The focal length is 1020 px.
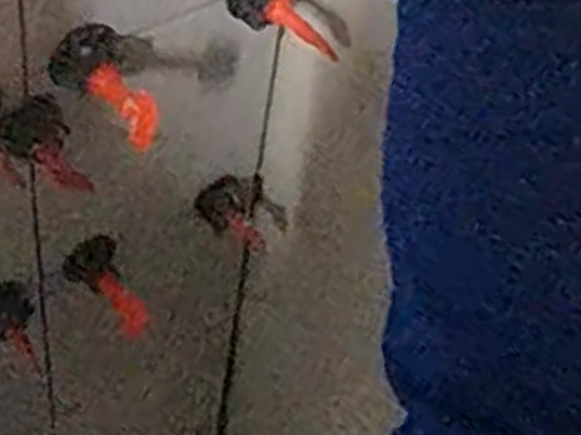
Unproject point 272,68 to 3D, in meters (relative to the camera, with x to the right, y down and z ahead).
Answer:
(-0.010, -0.082, 0.559)

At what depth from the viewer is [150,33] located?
0.479 metres

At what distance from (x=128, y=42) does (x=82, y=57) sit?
3.5cm

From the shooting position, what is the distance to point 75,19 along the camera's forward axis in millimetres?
435

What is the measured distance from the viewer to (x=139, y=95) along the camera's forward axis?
42.8 centimetres

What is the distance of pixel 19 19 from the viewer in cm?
41.2

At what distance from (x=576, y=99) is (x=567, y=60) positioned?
1.2 centimetres

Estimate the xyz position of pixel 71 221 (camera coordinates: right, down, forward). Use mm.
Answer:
(-117, 2, 539)

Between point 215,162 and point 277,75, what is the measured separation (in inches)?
2.47

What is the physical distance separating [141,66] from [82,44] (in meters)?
0.051

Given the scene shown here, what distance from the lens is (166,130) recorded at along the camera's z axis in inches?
21.40

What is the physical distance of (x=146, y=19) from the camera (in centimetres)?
46.9

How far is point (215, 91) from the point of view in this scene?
0.544 m

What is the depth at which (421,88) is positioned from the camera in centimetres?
31.5

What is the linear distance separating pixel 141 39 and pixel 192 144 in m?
0.100

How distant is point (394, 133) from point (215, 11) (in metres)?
0.202

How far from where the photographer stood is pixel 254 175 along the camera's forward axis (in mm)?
625

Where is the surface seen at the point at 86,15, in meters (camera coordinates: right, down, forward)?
(-0.090, -0.089, 0.438)
